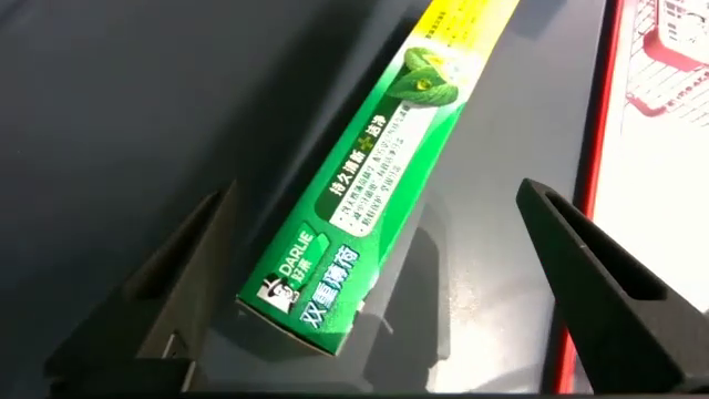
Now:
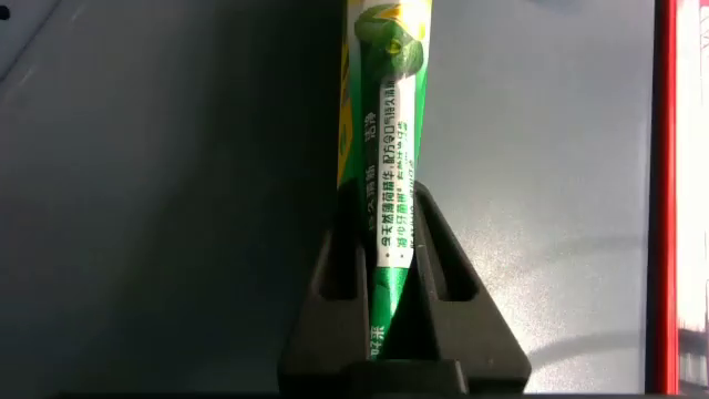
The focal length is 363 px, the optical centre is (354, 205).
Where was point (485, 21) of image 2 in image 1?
hidden
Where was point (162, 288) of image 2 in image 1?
[126, 216]
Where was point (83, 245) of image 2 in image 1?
[60, 170]
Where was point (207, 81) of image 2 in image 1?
[197, 48]
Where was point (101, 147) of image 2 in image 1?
[91, 90]
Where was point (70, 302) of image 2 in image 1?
[39, 217]
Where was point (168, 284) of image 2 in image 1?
[133, 213]
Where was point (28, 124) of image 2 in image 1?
[27, 61]
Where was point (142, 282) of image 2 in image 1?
[109, 208]
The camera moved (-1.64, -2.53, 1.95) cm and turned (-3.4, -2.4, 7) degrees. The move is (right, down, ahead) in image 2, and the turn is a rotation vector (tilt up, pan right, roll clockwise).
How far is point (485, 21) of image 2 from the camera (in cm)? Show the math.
Match in image 1: hidden, so can't triangulate
Depth by eye ≈ 17.8 cm
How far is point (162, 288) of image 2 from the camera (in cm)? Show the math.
Match in image 1: (126, 216)
Lens distortion: small
Without the rotation = (126, 216) rotated by (3.4, 2.4, -7) degrees = (149, 221)
Parallax in y = 221 − 288 = -67 px
Pixels from centre = 221 − 205 = 16 px
Depth = (focal length × move down − pixels from centre × move ahead) ÷ parallax = (363 × (-2.53) − 16 × 1.95) ÷ (-67) = (-918.39 − 31.2) ÷ (-67) = -949.59 ÷ (-67) = 14.2 cm
